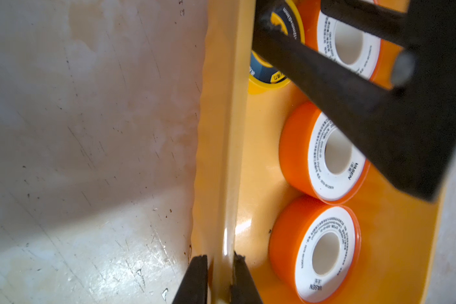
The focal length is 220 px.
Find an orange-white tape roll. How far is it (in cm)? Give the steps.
Position in the image: (315, 233)
Endpoints: (288, 285), (338, 205)
Apparent size = √((338 − 288)² + (285 − 205)²) = 94 px
Actual size ≈ 6.3 cm
Depth = focal length × actual size / apparent size = 220 × 6.3 / 94 = 14.7 cm
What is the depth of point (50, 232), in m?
0.106
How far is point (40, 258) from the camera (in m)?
0.105
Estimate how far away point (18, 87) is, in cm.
9.4
